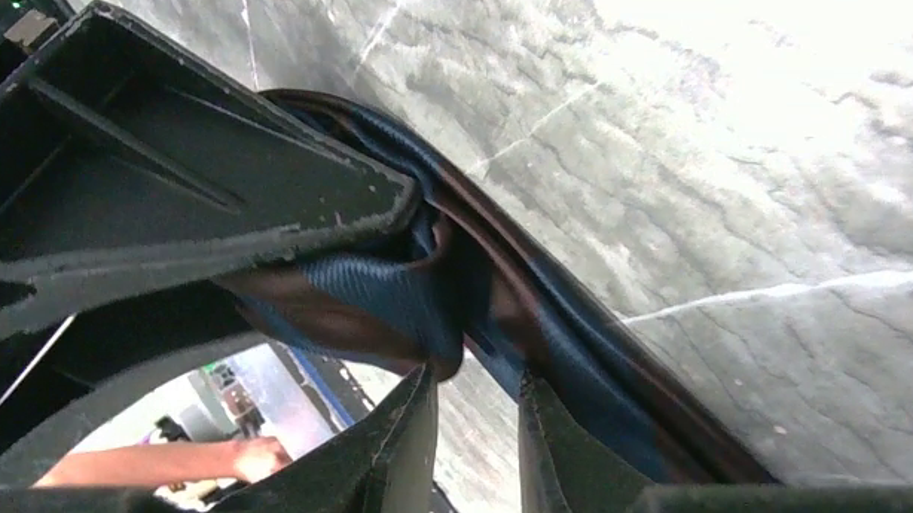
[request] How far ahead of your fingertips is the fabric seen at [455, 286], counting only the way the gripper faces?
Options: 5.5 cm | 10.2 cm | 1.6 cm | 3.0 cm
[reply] 1.6 cm
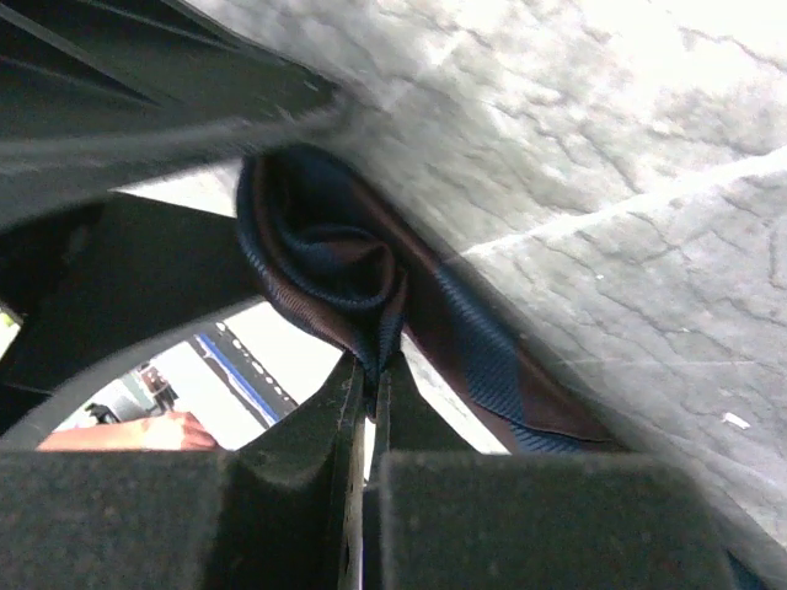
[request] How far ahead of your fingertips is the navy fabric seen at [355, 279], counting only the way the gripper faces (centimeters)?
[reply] 1.1 cm
